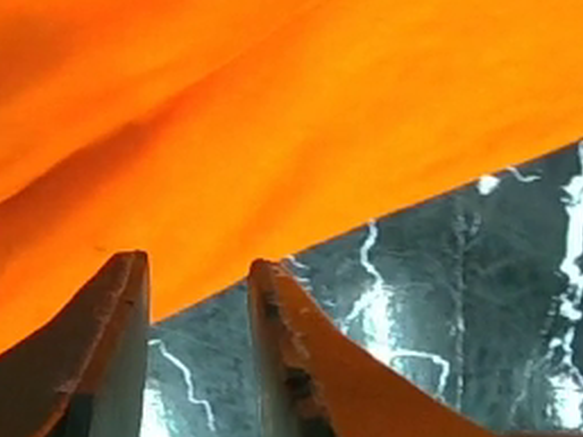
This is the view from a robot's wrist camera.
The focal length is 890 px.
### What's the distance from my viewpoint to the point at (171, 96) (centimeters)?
18.0 cm

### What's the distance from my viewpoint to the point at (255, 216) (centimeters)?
20.7 cm

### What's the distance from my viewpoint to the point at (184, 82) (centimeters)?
17.9 cm

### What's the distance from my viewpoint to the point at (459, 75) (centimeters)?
21.4 cm

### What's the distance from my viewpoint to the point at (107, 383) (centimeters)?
10.1 cm

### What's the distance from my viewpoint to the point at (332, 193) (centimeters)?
21.2 cm

